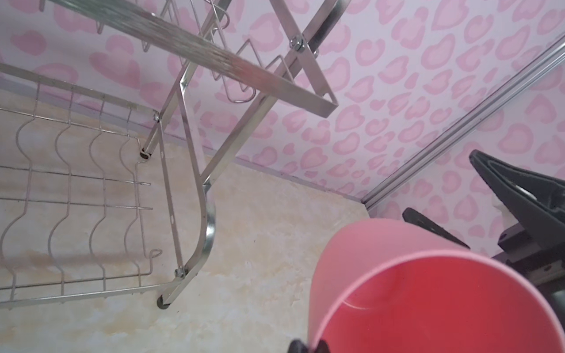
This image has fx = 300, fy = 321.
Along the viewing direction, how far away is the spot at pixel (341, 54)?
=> The spot at pixel (341, 54) sits about 21.6 inches away.
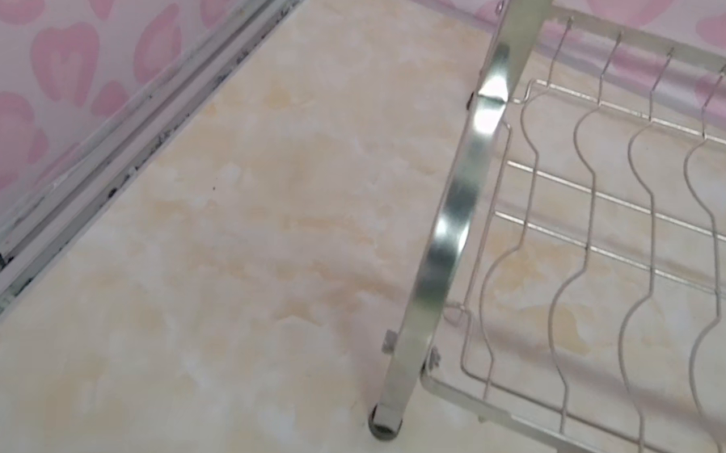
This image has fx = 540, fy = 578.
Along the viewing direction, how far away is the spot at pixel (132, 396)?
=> The spot at pixel (132, 396) sits about 10.7 inches away.
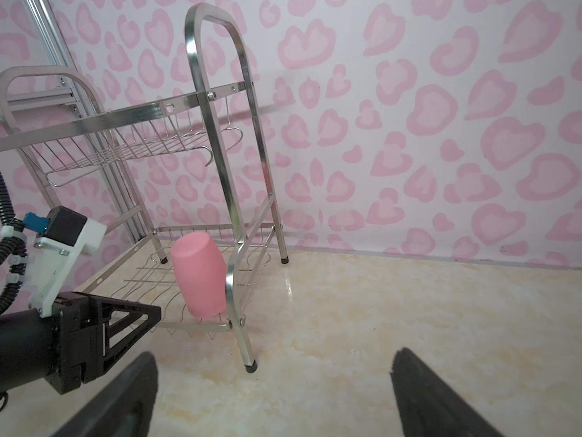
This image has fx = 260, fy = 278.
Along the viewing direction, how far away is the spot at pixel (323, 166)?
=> The spot at pixel (323, 166) sits about 20.9 inches away.
